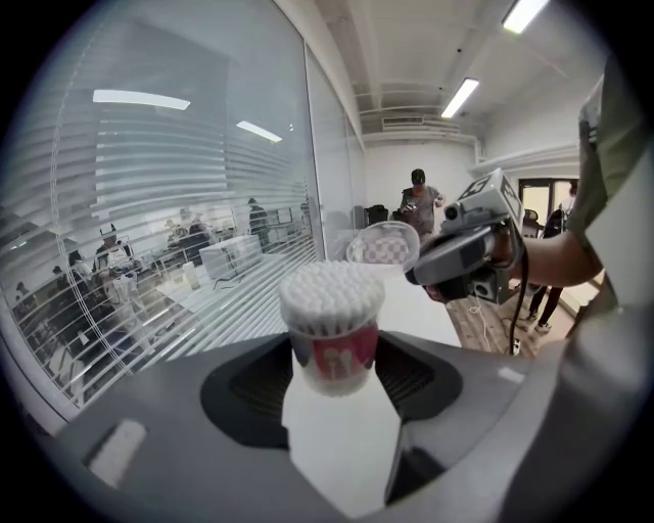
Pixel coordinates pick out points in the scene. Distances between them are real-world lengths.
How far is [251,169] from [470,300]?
2.407m

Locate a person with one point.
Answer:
(419, 194)

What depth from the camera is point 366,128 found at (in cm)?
292.6

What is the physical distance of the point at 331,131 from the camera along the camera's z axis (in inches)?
40.03

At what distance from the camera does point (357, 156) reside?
2.189m

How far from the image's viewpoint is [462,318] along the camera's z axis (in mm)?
1289

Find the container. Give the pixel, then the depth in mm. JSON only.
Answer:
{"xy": [331, 327], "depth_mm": 57}

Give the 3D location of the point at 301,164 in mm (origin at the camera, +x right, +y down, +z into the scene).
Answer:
(-134, -446, 662)

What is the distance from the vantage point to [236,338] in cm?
35.7

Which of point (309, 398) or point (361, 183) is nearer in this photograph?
point (309, 398)

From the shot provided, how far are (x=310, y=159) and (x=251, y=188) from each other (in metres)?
0.460

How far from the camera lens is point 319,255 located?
879 millimetres

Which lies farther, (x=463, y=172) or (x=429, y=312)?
(x=463, y=172)

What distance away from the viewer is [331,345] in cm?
6.0

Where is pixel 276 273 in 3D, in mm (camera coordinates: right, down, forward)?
(-197, 56, 544)

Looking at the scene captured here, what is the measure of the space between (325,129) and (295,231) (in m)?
0.839

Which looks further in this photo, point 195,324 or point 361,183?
point 361,183

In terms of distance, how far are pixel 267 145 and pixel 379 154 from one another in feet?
12.885

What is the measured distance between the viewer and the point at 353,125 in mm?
1919
